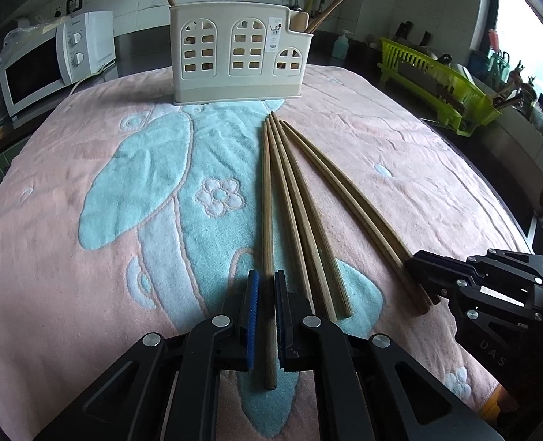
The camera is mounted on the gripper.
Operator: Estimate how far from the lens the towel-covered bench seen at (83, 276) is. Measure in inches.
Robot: 4.2in
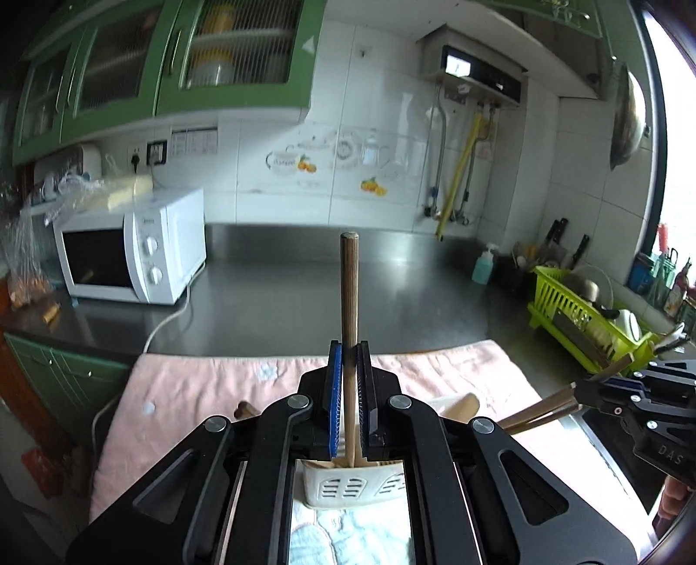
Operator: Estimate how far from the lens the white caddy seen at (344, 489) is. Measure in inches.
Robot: 8.1in
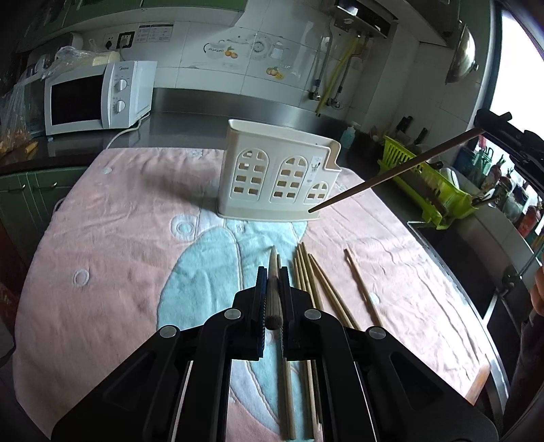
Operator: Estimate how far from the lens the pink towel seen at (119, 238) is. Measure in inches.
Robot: 9.0in
